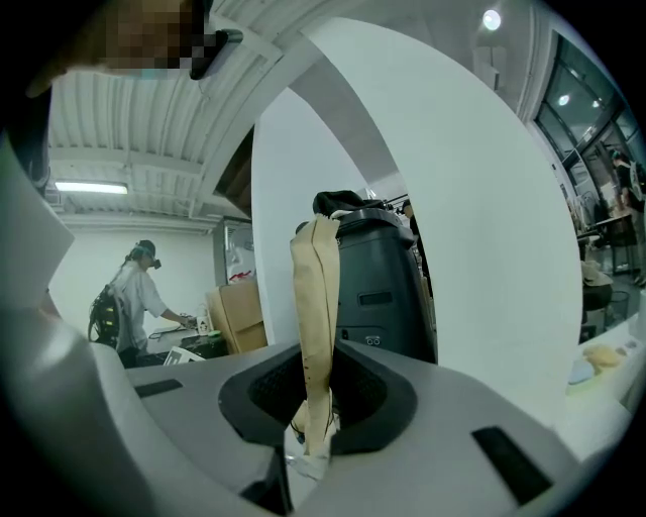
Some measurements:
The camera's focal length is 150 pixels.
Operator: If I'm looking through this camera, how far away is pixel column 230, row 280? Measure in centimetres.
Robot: 117.2 centimetres
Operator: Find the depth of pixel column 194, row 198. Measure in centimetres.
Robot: 179.7 centimetres
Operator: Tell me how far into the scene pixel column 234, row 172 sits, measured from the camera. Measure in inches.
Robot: 67.7 inches
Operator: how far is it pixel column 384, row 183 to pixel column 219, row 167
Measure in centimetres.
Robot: 549.0 centimetres
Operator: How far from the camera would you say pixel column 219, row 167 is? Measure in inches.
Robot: 57.4 inches
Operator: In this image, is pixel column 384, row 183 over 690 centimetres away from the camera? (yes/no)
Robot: no
